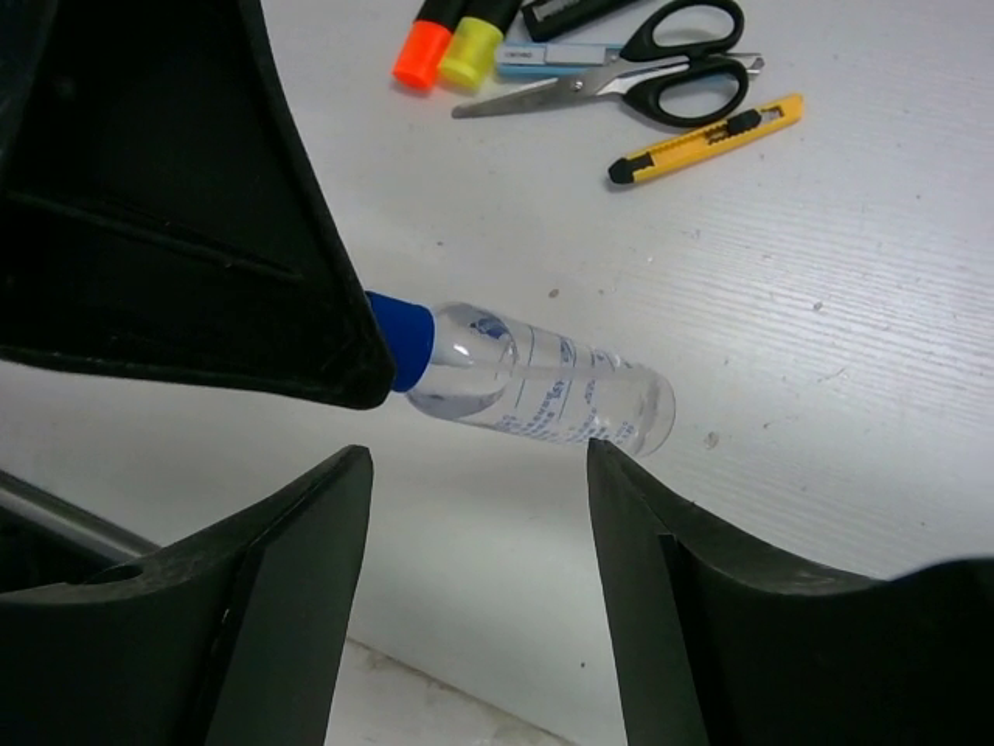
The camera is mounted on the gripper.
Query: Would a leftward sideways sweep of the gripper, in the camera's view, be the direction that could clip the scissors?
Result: No
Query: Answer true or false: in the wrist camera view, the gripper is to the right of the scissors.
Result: False
